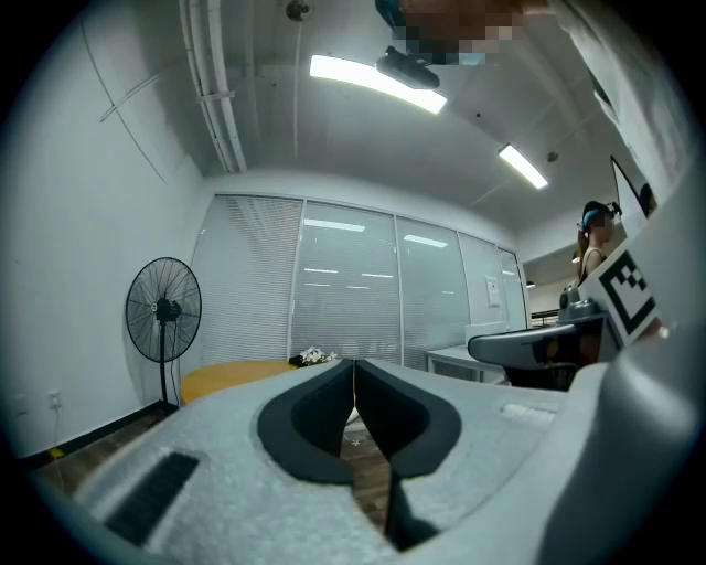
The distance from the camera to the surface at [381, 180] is 219 centimetres.
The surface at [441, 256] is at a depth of 207 centimetres.
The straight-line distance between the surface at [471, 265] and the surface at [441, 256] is 60 centimetres.
